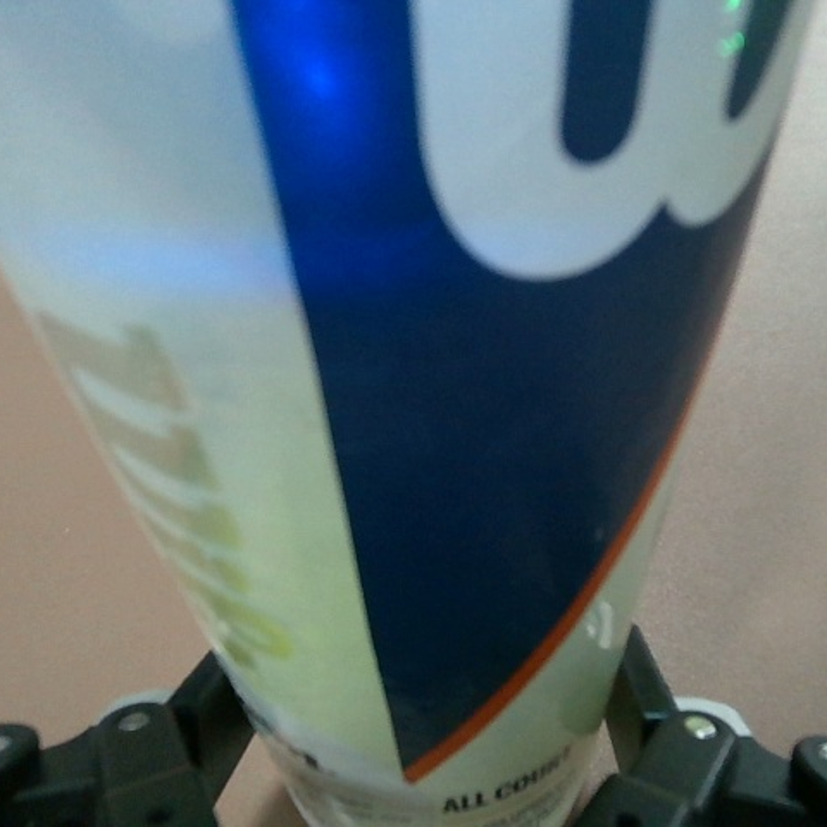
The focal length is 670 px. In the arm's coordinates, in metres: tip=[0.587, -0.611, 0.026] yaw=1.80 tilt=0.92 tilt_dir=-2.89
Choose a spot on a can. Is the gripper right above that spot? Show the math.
Can: pixel (438, 379)
Going straight down, the gripper lands at: (444, 714)
Error right in the picture ≈ 0.011 m
Error up in the picture ≈ -0.029 m, ignoring height (the point only appears above the landing spot because of the viewpoint)
Picture right, in the arm's axes = (cos(yaw), sin(yaw)) = (cos(1.80), sin(1.80)) = (-0.227, 0.974)
Picture up, in the arm's axes = (-sin(yaw), cos(yaw)) = (-0.974, -0.227)
Move = error right × picture right + error up × picture up = 0.011 × (-0.227, 0.974) + (-0.029) × (-0.974, -0.227) = (0.026, 0.017) m
New position = tip + move = (0.587, -0.611) + (0.026, 0.017) = (0.613, -0.594) m
Length of the move = √(0.026² + 0.017²) = 0.031 m
Lined up (within 0.02 m)? 0.031 ≥ 0.02, so no
